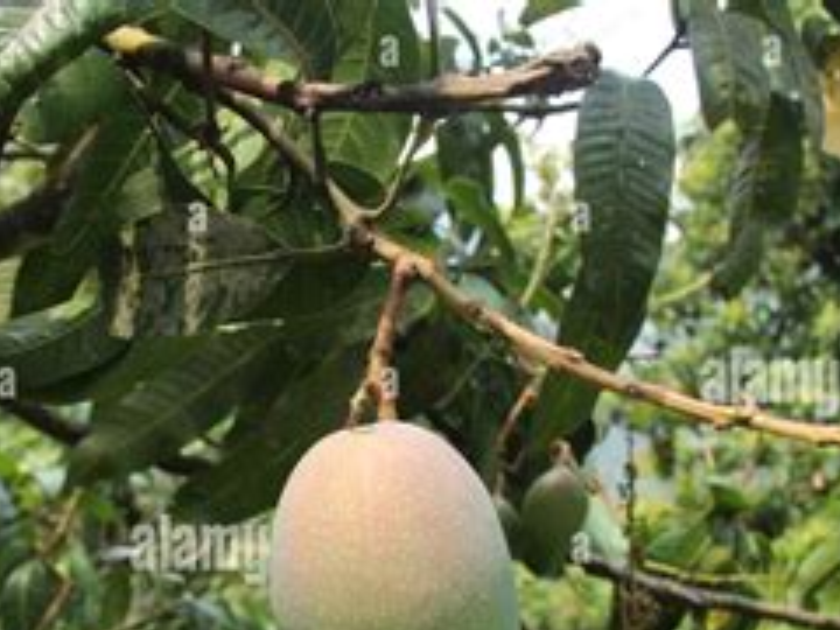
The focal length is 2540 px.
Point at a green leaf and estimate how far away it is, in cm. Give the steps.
Location: (610, 236)
Edge pixels: (568, 432), (642, 82)
Span in the image = √((642 - 568)² + (432 - 82)²) = 358 px
True span ≈ 13.2 cm
Distance = focal length × true span / span in the image = 2540 × 13.2 / 358 = 93.7 cm
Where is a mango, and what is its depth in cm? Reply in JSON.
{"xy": [400, 617], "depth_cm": 89.9}
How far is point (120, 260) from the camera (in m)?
0.985
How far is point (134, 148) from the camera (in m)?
0.978
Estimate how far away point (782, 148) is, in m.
1.080
